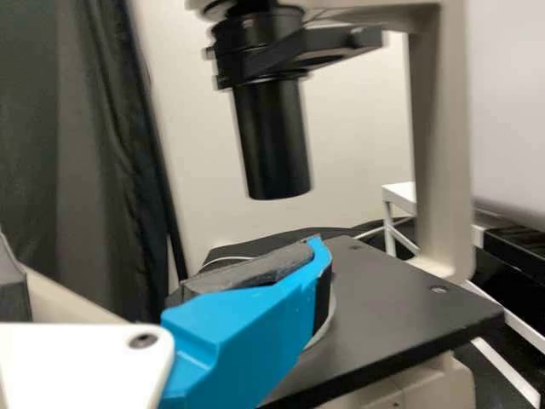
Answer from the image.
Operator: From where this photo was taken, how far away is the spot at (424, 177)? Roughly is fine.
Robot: 0.31 metres from the camera.
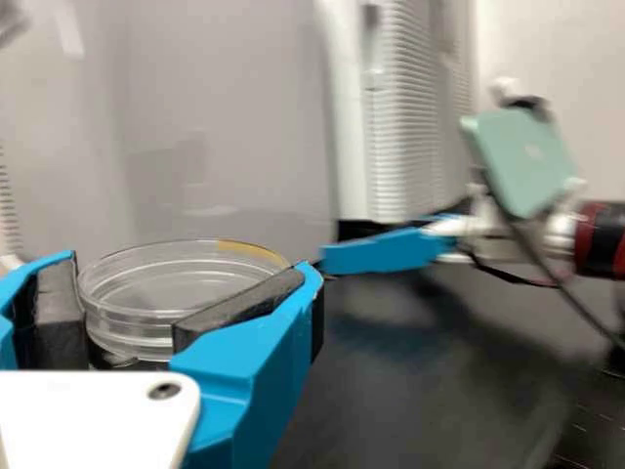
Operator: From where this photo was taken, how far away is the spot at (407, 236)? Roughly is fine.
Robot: 0.39 metres from the camera.
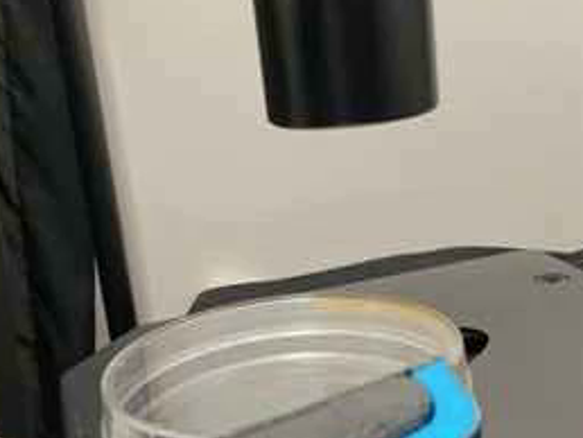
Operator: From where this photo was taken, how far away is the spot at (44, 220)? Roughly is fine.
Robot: 0.87 metres from the camera.
